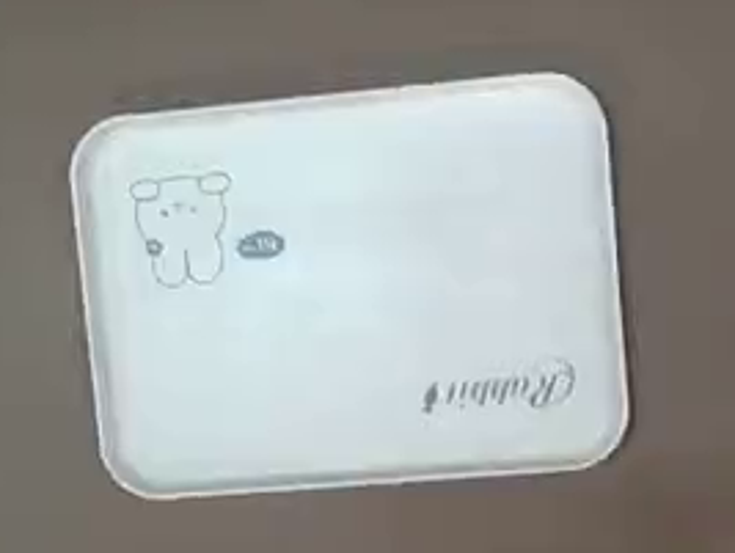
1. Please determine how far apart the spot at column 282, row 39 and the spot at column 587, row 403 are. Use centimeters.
about 27.1 cm
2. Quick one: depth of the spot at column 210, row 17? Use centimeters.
about 64.8 cm
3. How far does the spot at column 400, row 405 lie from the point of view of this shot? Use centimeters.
about 61.7 cm
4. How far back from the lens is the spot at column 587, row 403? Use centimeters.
about 59.3 cm
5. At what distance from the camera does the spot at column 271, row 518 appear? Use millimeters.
about 634 mm
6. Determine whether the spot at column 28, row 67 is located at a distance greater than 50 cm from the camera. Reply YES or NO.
YES
